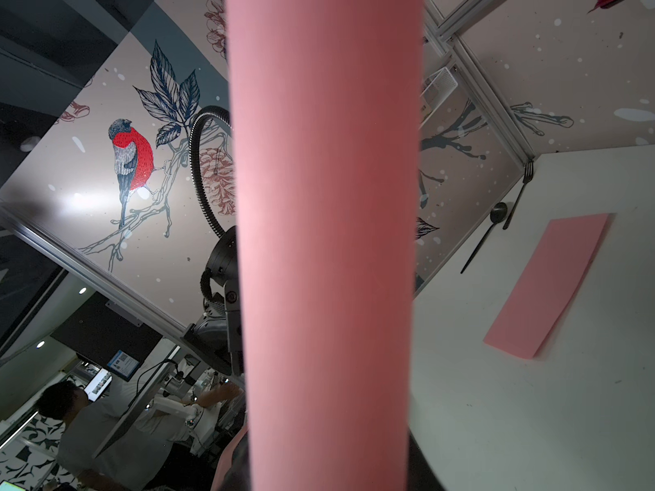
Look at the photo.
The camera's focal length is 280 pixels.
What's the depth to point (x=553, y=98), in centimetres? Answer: 65.9 cm or so.
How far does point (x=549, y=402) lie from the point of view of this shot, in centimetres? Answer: 40.6 cm.
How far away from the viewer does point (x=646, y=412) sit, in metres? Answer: Its depth is about 0.331 m.
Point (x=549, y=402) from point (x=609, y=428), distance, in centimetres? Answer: It comes to 6.6 cm.
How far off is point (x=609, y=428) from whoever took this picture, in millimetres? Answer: 346 mm.
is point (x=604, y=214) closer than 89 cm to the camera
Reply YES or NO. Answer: YES
